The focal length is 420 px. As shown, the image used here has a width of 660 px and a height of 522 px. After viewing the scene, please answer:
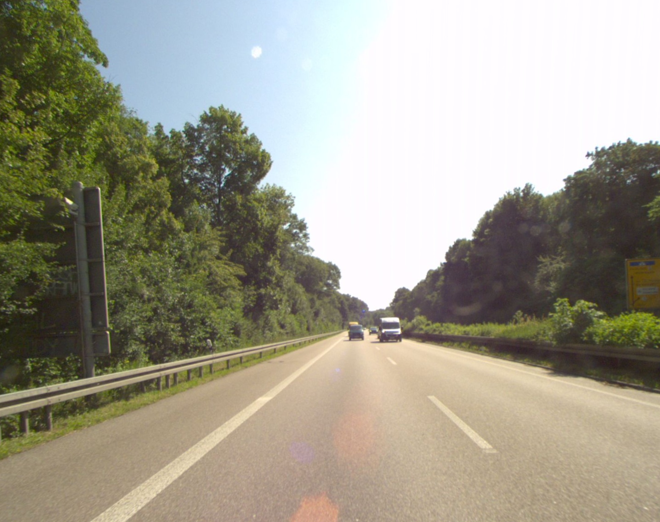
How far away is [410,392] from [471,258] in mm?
68878

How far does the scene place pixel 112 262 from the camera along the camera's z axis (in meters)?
14.1

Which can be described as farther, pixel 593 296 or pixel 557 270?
pixel 557 270

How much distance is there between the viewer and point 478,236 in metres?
76.4

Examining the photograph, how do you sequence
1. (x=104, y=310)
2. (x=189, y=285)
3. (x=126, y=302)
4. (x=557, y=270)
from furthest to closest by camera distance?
(x=557, y=270), (x=189, y=285), (x=126, y=302), (x=104, y=310)

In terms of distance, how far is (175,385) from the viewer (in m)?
11.8

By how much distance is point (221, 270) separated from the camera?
979 inches

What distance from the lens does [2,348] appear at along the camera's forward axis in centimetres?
807

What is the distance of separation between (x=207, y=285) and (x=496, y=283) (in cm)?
5885

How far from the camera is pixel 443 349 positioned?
2653 cm

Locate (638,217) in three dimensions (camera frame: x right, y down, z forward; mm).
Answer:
(31033, -4283, 41528)

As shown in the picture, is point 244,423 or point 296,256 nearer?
point 244,423

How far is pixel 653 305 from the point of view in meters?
31.6

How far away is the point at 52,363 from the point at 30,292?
156 cm

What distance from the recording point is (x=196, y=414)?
27.7 feet

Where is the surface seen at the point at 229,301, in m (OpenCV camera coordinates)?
(-5.69, 2.41, 24.51)

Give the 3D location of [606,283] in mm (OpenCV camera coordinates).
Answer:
(26358, 2149, 38478)

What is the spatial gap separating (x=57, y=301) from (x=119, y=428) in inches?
133

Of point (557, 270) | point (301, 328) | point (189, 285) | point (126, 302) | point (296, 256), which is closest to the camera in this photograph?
point (126, 302)

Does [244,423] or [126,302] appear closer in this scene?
[244,423]

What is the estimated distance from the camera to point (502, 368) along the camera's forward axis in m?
14.4

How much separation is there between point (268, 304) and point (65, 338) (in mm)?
24528

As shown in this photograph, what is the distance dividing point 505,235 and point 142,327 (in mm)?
62410
